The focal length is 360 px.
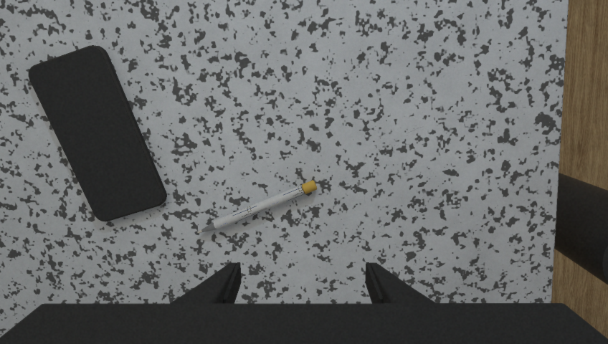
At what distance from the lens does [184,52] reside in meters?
0.325

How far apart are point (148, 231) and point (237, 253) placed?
9.4 centimetres

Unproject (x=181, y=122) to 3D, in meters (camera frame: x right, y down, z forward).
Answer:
(-0.117, -0.047, 0.340)

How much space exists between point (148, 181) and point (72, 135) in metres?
0.080

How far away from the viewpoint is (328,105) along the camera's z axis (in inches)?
13.14

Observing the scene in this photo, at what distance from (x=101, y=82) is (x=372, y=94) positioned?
0.247 meters

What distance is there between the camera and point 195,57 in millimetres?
325

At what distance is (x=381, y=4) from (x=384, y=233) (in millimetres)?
215

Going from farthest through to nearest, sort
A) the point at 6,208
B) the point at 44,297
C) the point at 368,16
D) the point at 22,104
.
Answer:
the point at 44,297 > the point at 6,208 > the point at 22,104 > the point at 368,16

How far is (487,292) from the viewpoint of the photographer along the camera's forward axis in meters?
0.378

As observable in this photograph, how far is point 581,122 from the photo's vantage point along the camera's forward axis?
3.815ft

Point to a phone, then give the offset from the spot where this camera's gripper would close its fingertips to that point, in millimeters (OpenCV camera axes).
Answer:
(98,132), offset (-192, -74, 202)

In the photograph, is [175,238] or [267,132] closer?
[267,132]

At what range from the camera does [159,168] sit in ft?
1.152

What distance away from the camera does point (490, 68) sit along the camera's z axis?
1.061 feet

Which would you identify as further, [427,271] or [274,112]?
[427,271]

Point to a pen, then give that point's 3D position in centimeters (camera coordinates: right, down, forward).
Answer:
(261,206), at (-4.1, 3.4, 34.9)

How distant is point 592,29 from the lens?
1.094m

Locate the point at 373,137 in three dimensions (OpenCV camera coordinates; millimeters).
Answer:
(66, -32, 340)
